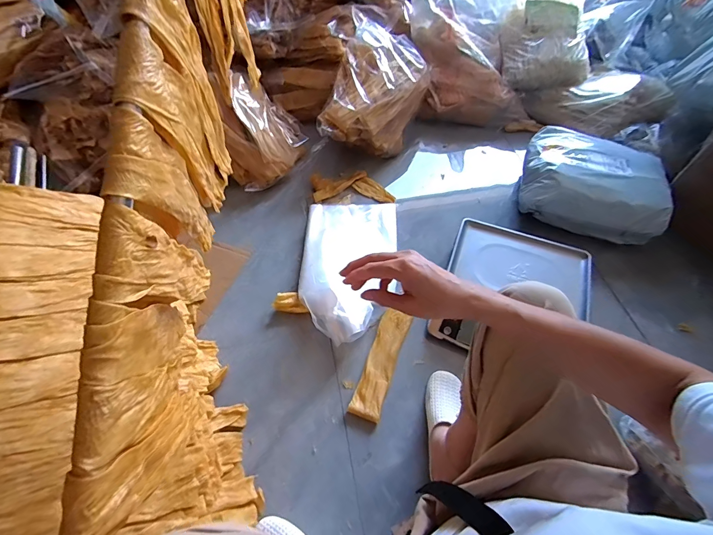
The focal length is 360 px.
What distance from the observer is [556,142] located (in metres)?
1.048

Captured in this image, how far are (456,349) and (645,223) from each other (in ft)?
2.068

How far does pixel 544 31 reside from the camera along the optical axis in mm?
1260

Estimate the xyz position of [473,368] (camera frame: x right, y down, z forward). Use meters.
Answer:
(0.178, 0.154, 0.541)

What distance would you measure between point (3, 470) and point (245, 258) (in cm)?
63.1

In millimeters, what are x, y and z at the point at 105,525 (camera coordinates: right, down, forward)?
(-193, 199, 274)

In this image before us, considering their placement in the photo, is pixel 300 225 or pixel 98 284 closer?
pixel 98 284

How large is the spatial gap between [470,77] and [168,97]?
1.197 metres

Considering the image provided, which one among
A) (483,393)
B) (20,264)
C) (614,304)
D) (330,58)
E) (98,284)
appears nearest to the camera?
(98,284)

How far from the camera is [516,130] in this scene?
1317mm

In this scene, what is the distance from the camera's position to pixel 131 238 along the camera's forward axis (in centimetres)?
28.6

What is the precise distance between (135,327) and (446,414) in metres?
0.617

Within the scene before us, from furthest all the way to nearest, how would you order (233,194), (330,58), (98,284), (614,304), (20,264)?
1. (330,58)
2. (233,194)
3. (614,304)
4. (20,264)
5. (98,284)

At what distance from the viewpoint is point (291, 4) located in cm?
126.8

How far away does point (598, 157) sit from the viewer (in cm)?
100.6

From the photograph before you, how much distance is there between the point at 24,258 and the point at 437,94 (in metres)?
1.291

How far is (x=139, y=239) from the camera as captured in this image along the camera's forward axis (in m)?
0.295

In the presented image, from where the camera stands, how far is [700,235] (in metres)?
1.093

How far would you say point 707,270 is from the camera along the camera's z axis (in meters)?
0.976

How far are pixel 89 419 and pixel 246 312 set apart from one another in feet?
2.212

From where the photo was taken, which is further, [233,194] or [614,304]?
[233,194]

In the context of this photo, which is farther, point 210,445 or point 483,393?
point 210,445

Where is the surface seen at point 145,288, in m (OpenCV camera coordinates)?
(-0.184, 0.019, 0.312)
